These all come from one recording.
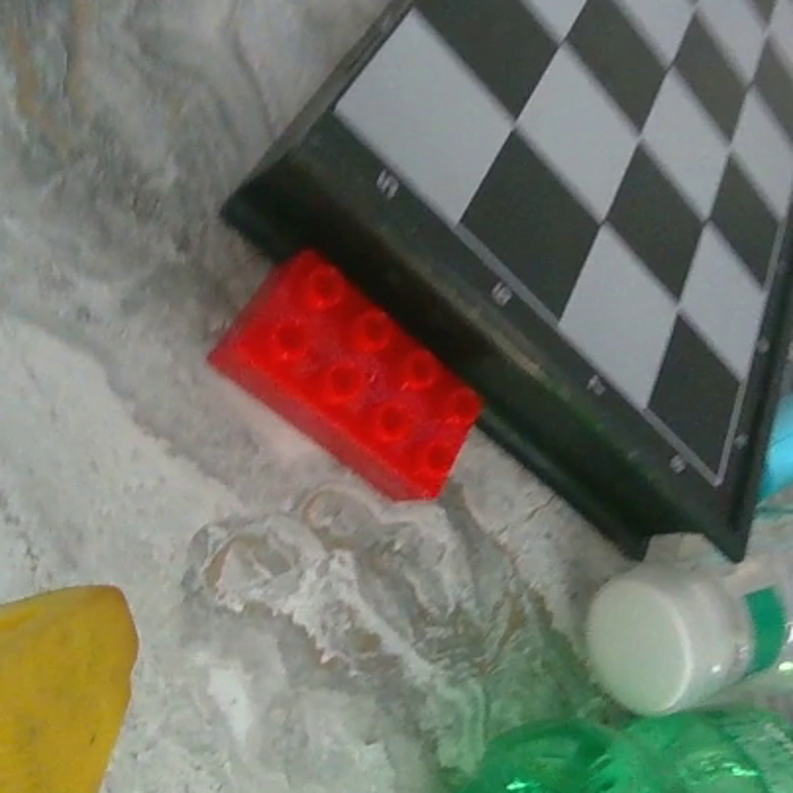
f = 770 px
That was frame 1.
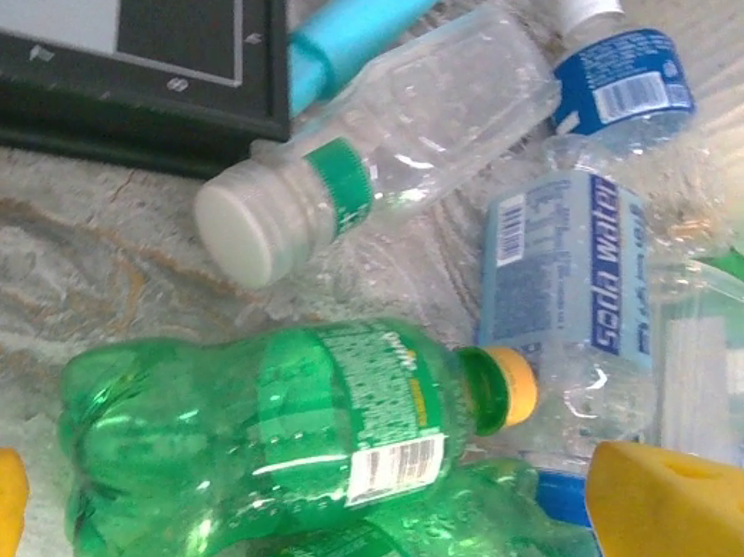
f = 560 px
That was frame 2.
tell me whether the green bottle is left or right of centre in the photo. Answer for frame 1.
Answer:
Right.
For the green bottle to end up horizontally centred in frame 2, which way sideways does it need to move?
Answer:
Right.
